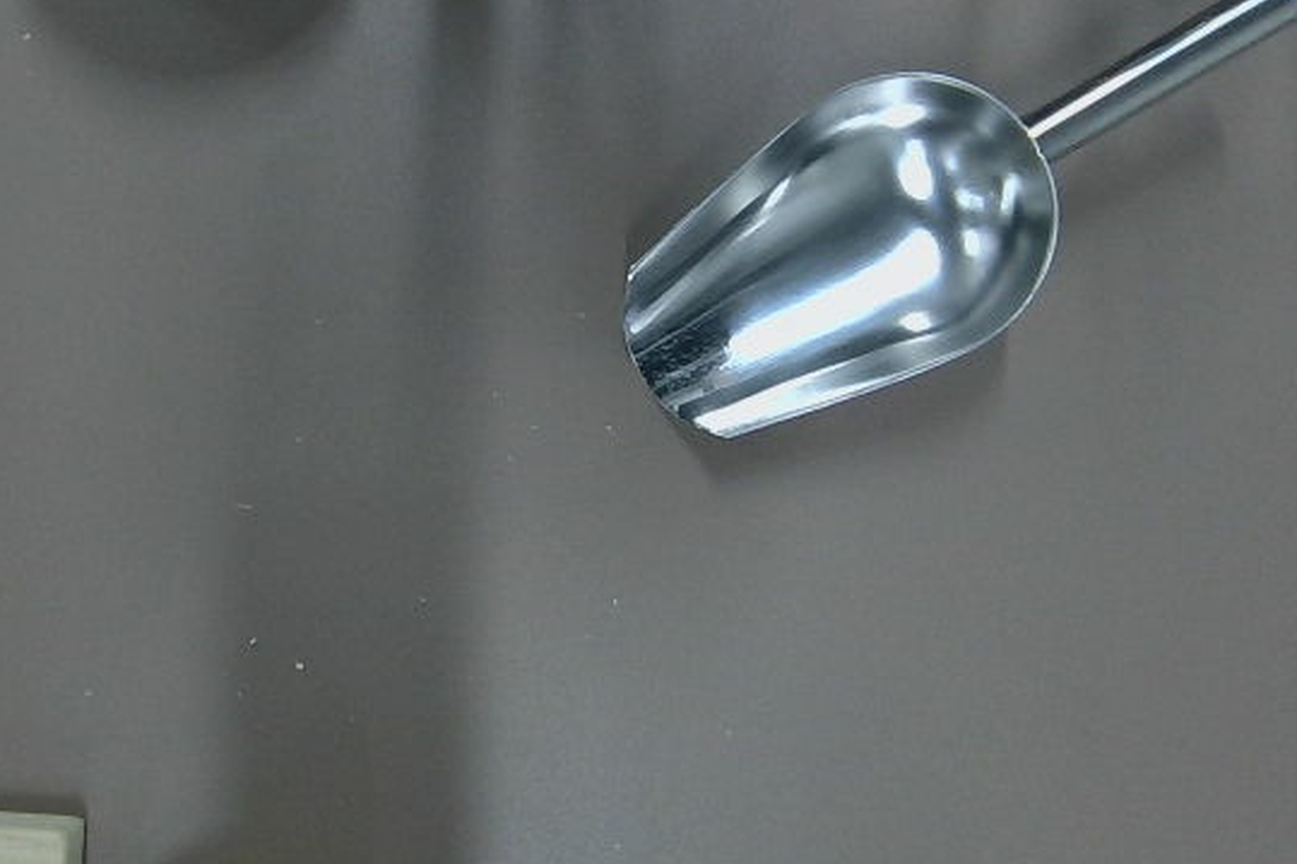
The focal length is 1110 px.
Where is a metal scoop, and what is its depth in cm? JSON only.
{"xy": [881, 237], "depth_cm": 37.6}
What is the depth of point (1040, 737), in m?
0.394
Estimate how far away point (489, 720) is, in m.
0.403
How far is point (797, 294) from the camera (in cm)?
38.2
